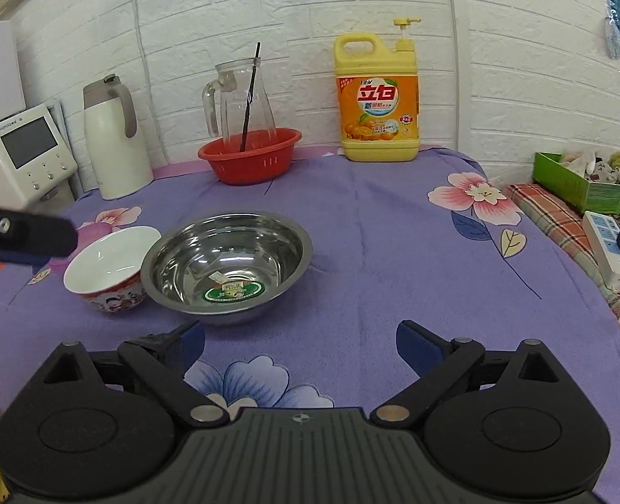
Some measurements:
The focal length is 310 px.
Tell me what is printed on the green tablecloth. The tablecloth is purple rather than green, and it is printed with flowers.
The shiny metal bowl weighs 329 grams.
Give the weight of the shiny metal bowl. 329 grams
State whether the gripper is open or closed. It is open.
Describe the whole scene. A black gripper reaches over a table covered with a purple floral cloth, where a shiny metal bowl sits beside a white bowl. Behind them are a light-coloured jug with a grey top, a clear glass pitcher in a red basin, and a yellow pump bottle with an orange label. A white brick-patterned wall is at the back, and a green box stands on the right.
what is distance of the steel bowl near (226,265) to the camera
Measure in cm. 29.0 cm
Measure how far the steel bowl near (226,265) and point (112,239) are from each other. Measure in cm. 14.3 cm
